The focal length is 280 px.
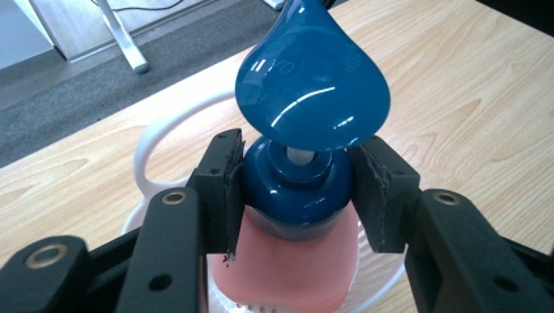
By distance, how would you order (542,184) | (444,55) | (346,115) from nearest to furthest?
(346,115) → (542,184) → (444,55)

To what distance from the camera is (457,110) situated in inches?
11.10

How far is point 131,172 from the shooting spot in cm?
26.1

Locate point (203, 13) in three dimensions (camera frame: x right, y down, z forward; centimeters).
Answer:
(-38.5, -74.7, 147.0)

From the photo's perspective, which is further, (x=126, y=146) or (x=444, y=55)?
(x=444, y=55)

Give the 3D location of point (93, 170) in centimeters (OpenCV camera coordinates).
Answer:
(-17.2, 1.3, 26.5)

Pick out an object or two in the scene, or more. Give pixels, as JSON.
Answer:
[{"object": "clear bowl", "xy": [153, 138]}, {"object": "pink bottle", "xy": [297, 270]}]

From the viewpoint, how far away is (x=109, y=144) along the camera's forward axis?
0.916 ft

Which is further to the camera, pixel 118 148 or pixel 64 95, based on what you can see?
pixel 64 95

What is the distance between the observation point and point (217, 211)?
0.078 metres

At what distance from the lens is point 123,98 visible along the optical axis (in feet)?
3.906

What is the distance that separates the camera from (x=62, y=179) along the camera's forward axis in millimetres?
261

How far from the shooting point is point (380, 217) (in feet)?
0.258

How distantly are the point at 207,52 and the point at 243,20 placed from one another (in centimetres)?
28.4

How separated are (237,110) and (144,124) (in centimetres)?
9.6

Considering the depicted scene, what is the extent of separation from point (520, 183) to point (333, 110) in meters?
0.266

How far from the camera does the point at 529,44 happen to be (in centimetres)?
32.6
